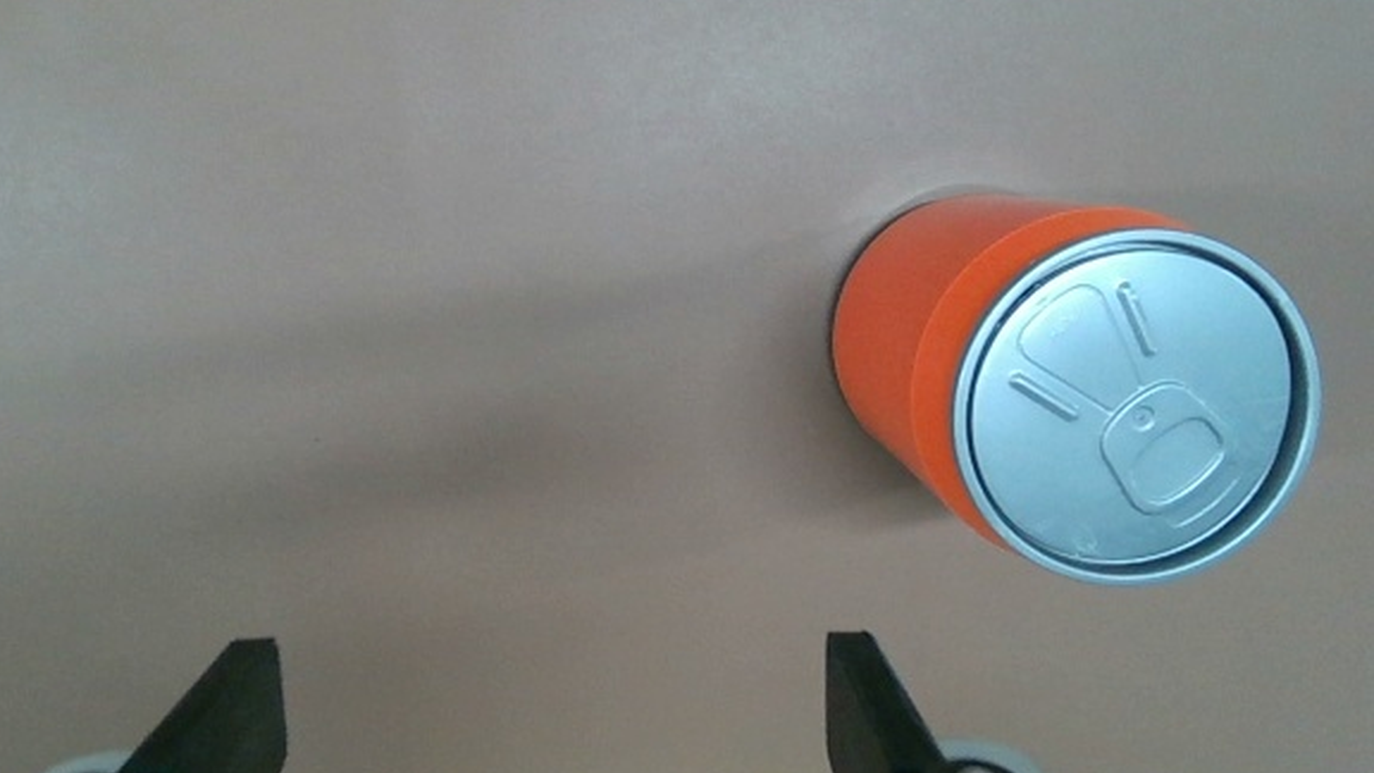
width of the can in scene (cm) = 17
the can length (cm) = 25
